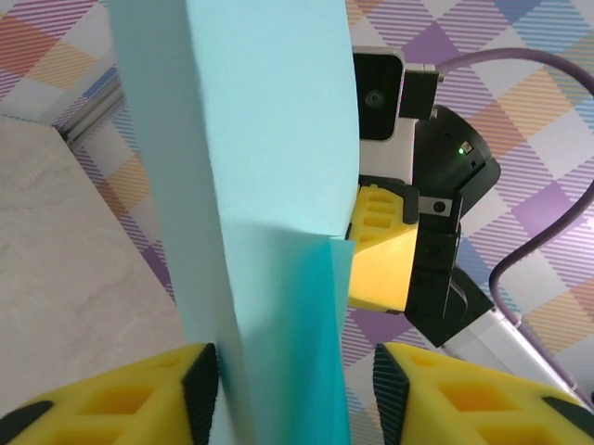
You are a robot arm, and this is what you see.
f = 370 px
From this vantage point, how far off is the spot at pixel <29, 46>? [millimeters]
553 mm.
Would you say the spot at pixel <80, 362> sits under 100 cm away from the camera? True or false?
True.
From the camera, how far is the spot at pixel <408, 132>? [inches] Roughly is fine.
7 in.
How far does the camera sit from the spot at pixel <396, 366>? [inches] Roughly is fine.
3 in.
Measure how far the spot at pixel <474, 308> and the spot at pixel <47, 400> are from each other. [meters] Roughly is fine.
0.28 m.
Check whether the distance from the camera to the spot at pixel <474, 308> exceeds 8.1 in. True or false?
True.
